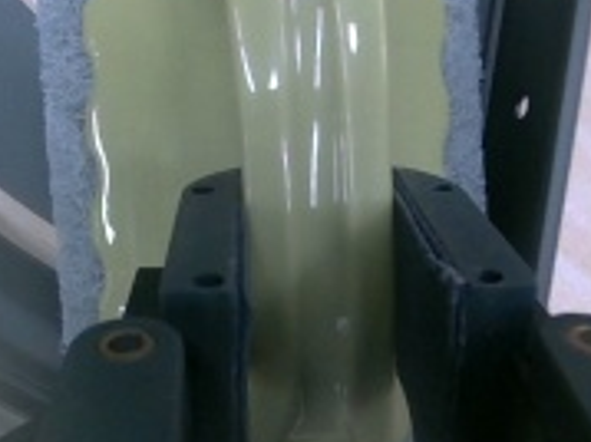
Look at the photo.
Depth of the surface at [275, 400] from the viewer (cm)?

about 9.6 cm

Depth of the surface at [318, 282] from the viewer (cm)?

about 9.4 cm

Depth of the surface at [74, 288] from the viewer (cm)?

about 13.0 cm

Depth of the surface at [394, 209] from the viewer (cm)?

about 9.5 cm

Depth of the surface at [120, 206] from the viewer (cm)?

about 11.4 cm

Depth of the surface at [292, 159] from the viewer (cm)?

about 9.2 cm

